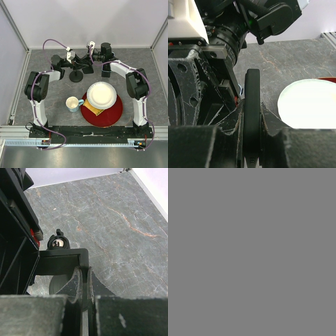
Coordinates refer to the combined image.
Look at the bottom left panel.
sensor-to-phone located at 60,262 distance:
14 centimetres
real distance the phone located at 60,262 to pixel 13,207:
7 centimetres
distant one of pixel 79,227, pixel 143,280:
Pixel 79,227
